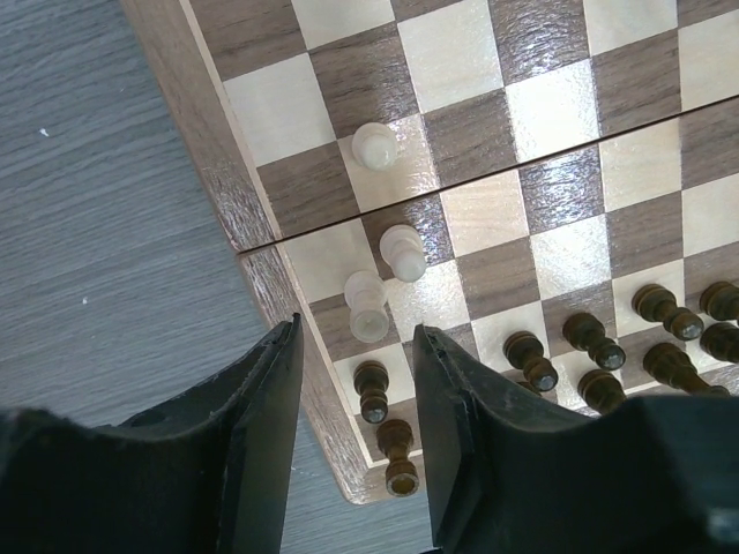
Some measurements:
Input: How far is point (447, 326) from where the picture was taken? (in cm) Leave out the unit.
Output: 19
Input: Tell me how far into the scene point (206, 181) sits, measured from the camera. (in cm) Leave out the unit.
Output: 16
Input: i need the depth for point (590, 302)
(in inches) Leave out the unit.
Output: 7
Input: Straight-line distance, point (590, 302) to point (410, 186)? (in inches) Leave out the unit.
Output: 4
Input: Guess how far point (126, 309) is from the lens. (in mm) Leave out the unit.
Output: 206
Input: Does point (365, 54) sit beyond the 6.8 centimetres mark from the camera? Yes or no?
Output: yes
